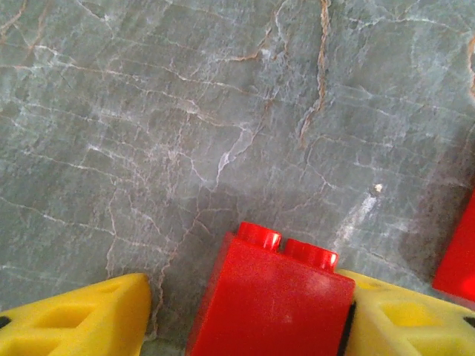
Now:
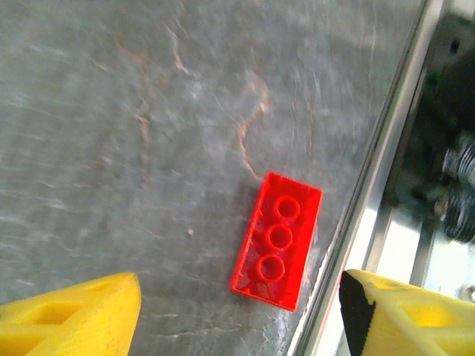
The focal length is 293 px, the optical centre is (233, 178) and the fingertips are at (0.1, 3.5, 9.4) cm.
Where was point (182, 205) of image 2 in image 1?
[371, 145]
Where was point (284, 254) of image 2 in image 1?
out of view
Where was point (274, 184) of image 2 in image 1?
out of view
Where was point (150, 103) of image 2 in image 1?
out of view
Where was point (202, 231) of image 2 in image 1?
[397, 192]
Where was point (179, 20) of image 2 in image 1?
out of view
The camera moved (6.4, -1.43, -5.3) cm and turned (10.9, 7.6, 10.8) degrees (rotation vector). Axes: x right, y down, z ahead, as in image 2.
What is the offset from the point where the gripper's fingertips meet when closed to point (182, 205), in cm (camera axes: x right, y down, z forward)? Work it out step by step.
Match in image 1: (371, 145)
Lens distortion: small
Without the rotation = (371, 145) rotated by (-10.9, -7.6, -10.8) degrees = (322, 181)
Shift in x = 322 − 182 = 140 px
Pixels from centre = 322 − 233 = 89 px
Depth = (focal length × move right − pixels from centre × move ahead) / shift = (293 × 6.4 − 89 × (-5.3)) / 140 = (1875.2 − (-471.7)) / 140 = 2346.9 / 140 = 16.8 cm
Right of the camera = (x − centre x) × depth / focal length = (182 − 233) × 16.8 / 293 = -2.9 cm
Down from the camera = (y − centre y) × depth / focal length = (205 − 178) × 16.8 / 293 = 1.5 cm
From the fingertips = (right, down, depth) − fingertips = (-2.9, 1.5, 16.8) − (0.1, 3.5, 9.4) = (-3.0, -2.0, 7.4) cm
Between the fingers? no
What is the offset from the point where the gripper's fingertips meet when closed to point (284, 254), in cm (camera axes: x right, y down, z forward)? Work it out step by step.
Match in image 1: out of view, so can't triangulate
Estimated depth ≈ 15.1 cm
Right of the camera = (x − centre x) × depth / focal length = (284 − 233) × 15.1 / 293 = 2.6 cm
Down from the camera = (y − centre y) × depth / focal length = (254 − 178) × 15.1 / 293 = 3.9 cm
From the fingertips = (right, down, depth) − fingertips = (2.6, 3.9, 15.1) − (0.1, 3.5, 9.4) = (2.5, 0.4, 5.7) cm
Between the fingers? no
